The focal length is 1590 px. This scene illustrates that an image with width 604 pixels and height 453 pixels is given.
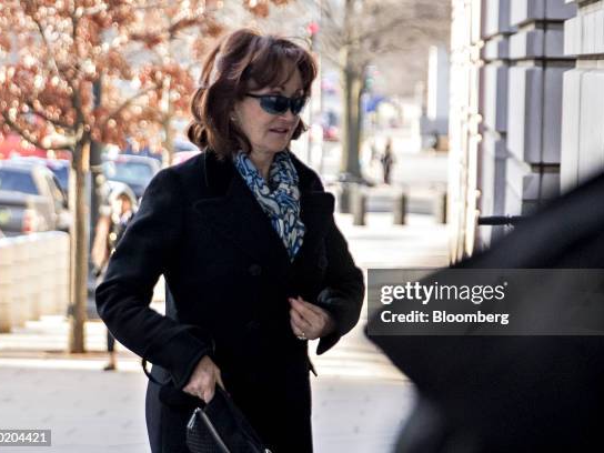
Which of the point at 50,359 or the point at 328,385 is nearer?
the point at 328,385

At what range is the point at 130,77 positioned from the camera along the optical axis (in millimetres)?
12902

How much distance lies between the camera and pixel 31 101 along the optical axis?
1252 cm

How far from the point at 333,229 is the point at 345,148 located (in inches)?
1427

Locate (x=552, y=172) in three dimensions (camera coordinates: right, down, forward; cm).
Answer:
(147, -32, 935)

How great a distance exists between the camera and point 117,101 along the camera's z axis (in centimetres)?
1517

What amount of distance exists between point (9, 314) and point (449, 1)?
22729 millimetres

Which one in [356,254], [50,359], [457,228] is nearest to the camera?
[50,359]

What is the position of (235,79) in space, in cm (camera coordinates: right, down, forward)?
(-15, -32, 351)

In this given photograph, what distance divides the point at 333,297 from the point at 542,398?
3.69 ft

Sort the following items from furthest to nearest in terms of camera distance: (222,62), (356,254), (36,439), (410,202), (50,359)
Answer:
1. (410,202)
2. (356,254)
3. (50,359)
4. (36,439)
5. (222,62)

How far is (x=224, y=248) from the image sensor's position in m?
3.48

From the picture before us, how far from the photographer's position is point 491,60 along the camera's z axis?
1196 centimetres

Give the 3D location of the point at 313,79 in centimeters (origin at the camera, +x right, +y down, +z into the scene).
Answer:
(3, -33, 360)

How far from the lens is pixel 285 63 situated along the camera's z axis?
139 inches

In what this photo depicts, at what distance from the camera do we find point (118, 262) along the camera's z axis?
3386 mm

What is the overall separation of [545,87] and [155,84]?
15.5 ft

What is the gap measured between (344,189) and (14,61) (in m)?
17.1

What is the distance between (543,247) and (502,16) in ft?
28.5

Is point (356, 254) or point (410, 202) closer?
point (356, 254)

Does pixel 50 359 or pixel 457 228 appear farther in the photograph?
pixel 457 228

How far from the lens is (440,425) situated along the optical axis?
2576mm

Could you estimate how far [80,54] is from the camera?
12552mm
